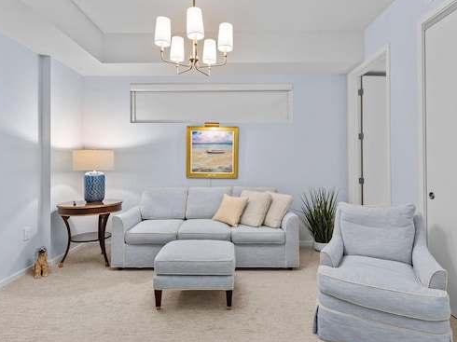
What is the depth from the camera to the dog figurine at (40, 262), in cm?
321.5
